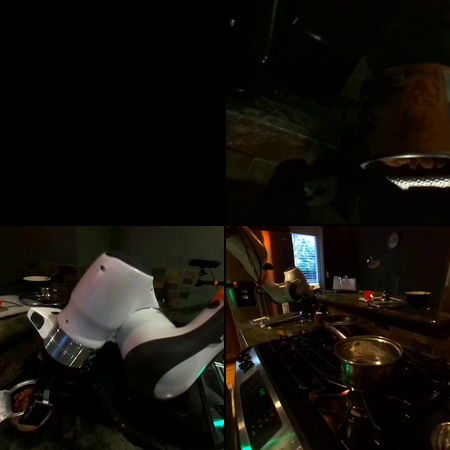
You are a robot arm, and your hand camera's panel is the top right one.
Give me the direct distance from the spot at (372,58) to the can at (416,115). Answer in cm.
Close to 9.1 cm.

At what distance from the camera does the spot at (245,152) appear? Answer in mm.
It's 295 mm away.

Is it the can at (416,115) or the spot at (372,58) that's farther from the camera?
The spot at (372,58) sits farther back.

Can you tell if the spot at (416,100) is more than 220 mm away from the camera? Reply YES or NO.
NO

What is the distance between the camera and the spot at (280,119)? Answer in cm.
Approximately 30.6 cm.

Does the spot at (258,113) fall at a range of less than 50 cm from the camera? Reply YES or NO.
YES

